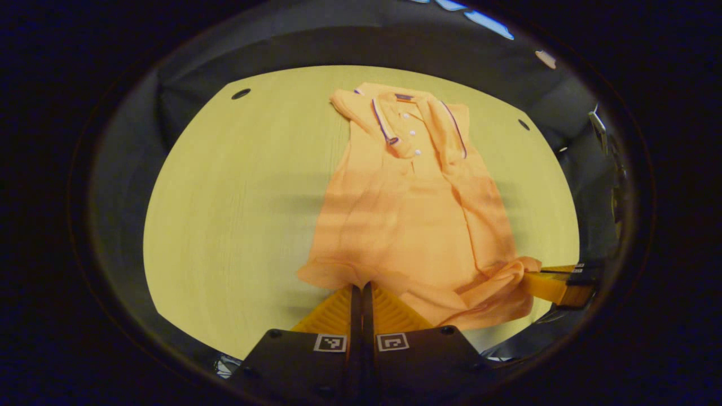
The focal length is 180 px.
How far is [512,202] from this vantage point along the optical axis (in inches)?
9.21

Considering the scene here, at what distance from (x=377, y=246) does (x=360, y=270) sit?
0.04 m

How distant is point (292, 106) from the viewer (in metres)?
0.30

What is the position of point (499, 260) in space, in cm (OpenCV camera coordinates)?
(19.3, 8.4, 18.5)

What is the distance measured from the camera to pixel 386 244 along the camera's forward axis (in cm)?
19.6

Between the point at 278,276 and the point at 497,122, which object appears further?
the point at 497,122

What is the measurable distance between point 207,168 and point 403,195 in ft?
1.10

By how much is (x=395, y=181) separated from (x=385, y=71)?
1.423ft

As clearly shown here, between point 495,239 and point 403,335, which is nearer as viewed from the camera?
point 403,335

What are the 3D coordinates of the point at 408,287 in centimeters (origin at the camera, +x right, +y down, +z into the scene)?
(5.2, 10.0, 17.3)

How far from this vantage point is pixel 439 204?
219 mm

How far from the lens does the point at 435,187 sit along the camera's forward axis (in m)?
0.23

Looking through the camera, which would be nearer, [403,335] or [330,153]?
[403,335]

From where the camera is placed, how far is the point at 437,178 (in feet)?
0.77

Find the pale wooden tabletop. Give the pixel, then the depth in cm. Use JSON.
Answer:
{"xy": [237, 215], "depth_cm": 20.2}

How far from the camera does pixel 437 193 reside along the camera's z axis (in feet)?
0.74

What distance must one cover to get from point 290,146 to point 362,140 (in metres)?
0.11

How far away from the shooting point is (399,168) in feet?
0.75
